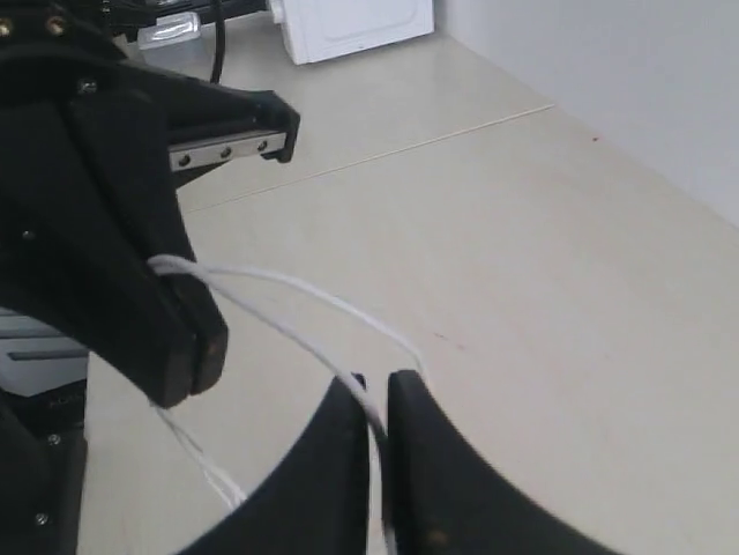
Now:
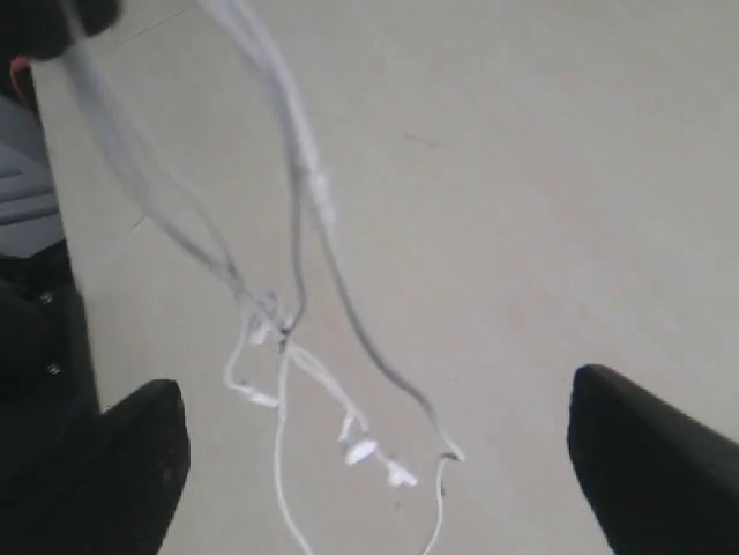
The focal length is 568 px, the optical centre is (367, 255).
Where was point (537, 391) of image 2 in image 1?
out of view
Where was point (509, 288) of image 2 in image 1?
hidden
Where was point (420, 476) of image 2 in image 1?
out of view
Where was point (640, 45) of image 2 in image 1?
[662, 279]
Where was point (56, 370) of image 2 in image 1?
[43, 520]
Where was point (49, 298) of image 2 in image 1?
[56, 441]
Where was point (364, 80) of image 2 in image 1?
[401, 272]
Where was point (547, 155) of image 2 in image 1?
[574, 368]
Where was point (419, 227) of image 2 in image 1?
hidden
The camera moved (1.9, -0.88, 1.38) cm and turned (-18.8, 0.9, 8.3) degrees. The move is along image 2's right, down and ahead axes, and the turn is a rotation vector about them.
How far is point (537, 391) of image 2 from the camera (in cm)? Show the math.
In image 1: out of view, so can't triangulate
Estimated depth ≈ 41.8 cm
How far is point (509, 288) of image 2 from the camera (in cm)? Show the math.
In image 1: hidden, so can't triangulate
Estimated depth ≈ 45.7 cm
